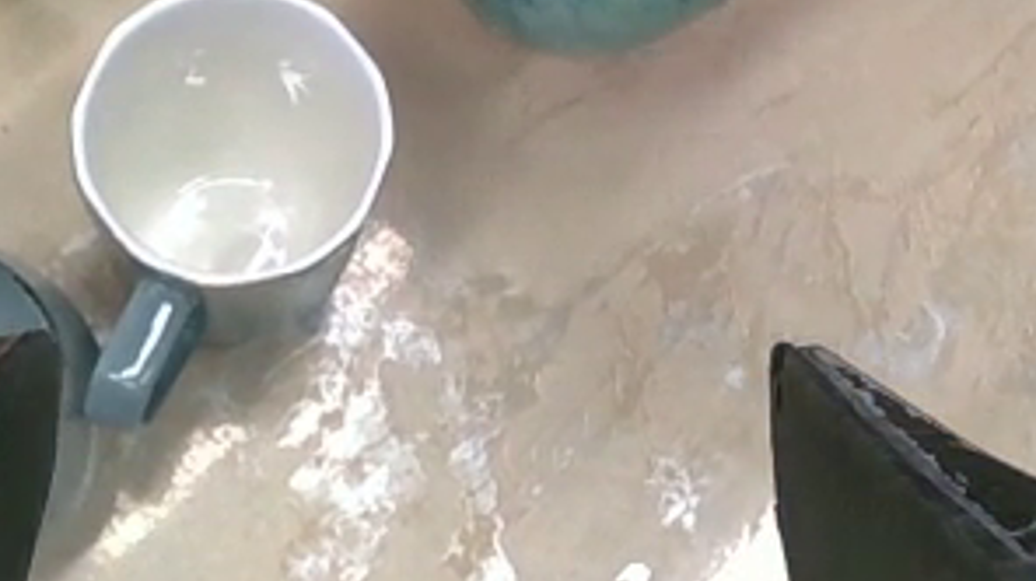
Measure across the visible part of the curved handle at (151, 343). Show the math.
Physical size ≈ 3.9 cm
Edges: (107, 425), (182, 287)
Size in pixels = √((182 - 107)² + (425 - 287)²) = 157 px
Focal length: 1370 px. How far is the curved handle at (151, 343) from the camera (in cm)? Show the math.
Depth = focal length · physical size / size in pixels = 1370 · 3.9 / 157 = 34.0 cm
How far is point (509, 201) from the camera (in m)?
0.48
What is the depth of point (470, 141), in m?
0.49
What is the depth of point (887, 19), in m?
0.54
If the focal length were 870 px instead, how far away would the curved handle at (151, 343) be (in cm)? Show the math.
Depth = focal length · physical size / size in pixels = 870 · 3.9 / 157 = 21.6 cm
